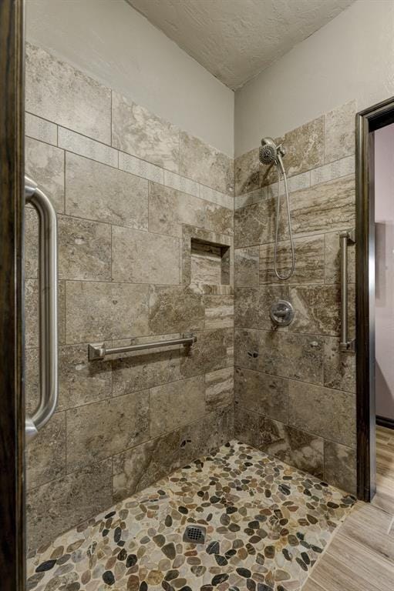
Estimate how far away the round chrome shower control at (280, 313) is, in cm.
173.1
